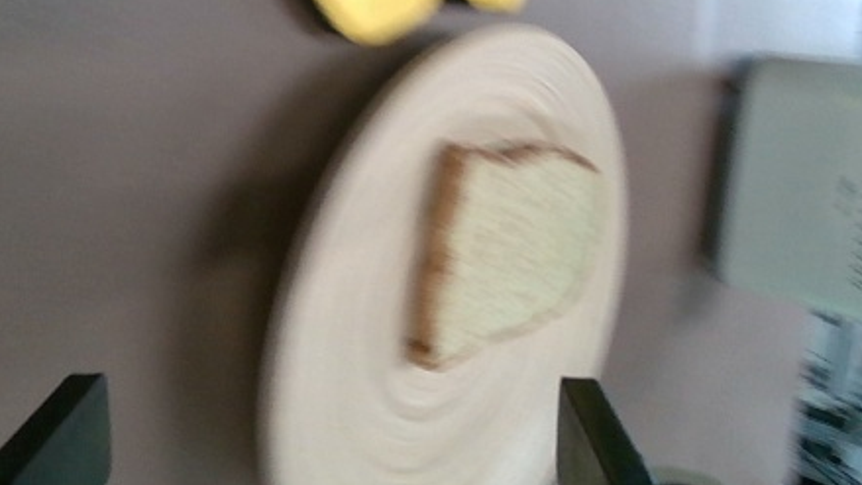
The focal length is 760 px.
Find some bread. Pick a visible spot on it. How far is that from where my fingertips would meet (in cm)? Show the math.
Where the fingertips would meet: at (333, 421), depth: about 16.4 cm
Bread: at (517, 215), depth: about 42.7 cm
Forward = object depth - fingertip depth = 42.7 - 16.4 = 26.3 cm
Right of the fingertips: about 8.7 cm
Down from the fingertips: about -1.7 cm
Total distance = sqrt(forward^2 + right^2 + down^2) = sqrt(26.3^2 + 8.7^2 + (-1.7)^2) = 27.8 cm
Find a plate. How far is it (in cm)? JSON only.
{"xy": [403, 470], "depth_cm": 39.8}
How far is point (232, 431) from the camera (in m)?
0.329
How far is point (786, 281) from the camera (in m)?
0.749
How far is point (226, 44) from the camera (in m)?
0.295
